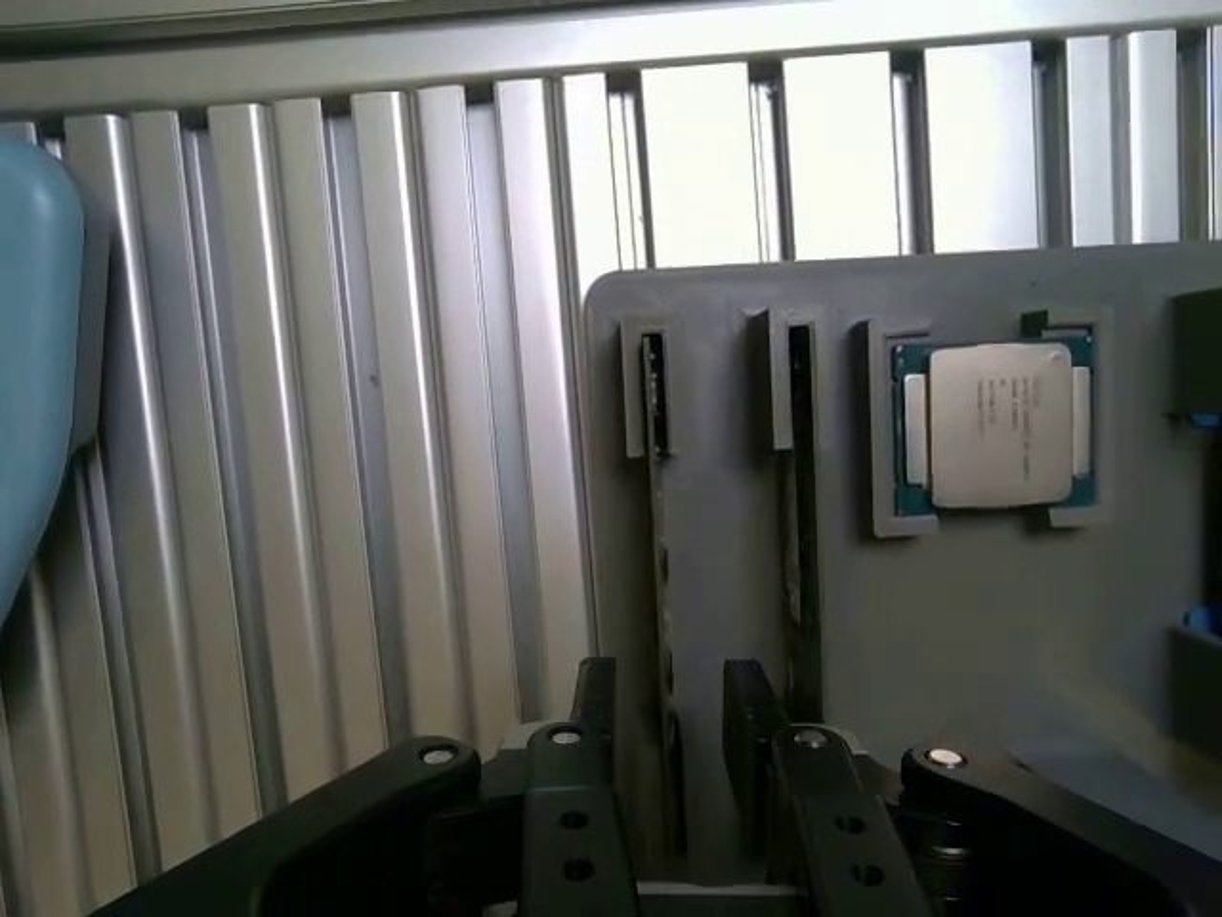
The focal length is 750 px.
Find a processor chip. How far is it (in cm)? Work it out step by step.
Position in the image: (1003, 444)
Edge pixels: (1002, 345), (1006, 505)
Apparent span = √((1006 - 1002)² + (505 - 345)²) = 160 px
Real span ≈ 4.2 cm
Distance from the camera = focal length × real span / apparent span = 750 × 4.2 / 160 = 19.7 cm
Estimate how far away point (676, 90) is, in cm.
21.0
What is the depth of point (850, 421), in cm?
20.7
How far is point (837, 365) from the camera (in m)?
0.21
